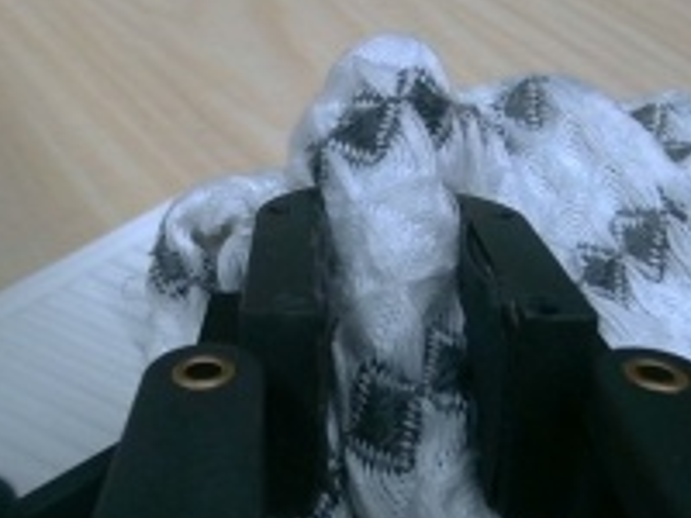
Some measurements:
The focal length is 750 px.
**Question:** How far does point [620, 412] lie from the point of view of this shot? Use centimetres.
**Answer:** About 6.5 centimetres.

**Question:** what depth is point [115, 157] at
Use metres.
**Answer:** About 0.164 metres.

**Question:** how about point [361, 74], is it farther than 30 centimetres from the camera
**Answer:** No.

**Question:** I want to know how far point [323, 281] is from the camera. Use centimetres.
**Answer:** About 8.5 centimetres.

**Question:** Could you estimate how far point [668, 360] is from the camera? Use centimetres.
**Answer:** About 7.2 centimetres.

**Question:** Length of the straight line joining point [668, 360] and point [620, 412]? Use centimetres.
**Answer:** About 1.1 centimetres.

